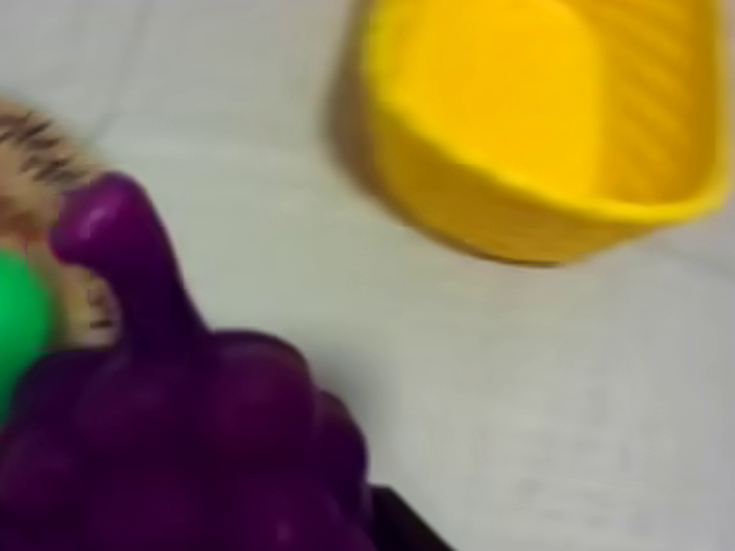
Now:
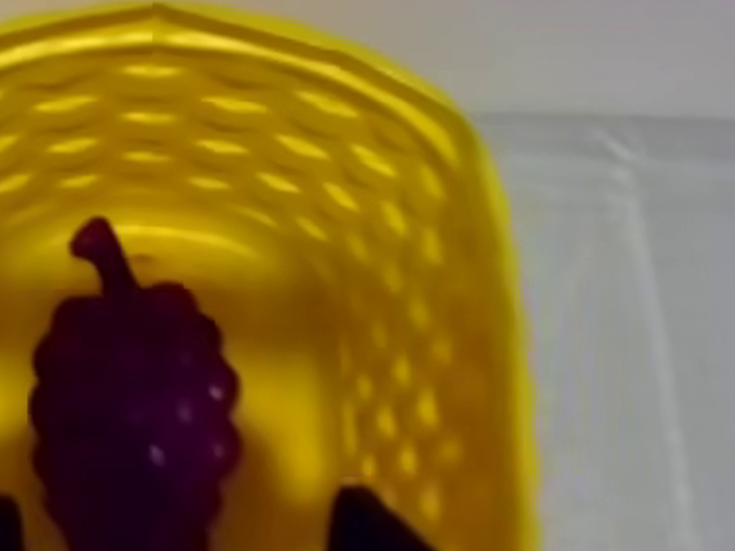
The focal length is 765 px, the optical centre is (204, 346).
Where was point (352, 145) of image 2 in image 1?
out of view
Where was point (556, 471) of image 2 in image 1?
[727, 189]
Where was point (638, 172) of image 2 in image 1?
out of view
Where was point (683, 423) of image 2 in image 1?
out of view
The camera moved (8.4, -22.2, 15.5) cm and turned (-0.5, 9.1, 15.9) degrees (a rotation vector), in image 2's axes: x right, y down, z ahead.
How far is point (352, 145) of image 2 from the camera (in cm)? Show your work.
Match in image 1: out of view, so can't triangulate
Depth: about 21.0 cm
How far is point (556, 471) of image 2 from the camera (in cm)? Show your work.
Match in image 1: (727, 189)
Lens distortion: too large to triangulate
Depth: about 26.5 cm
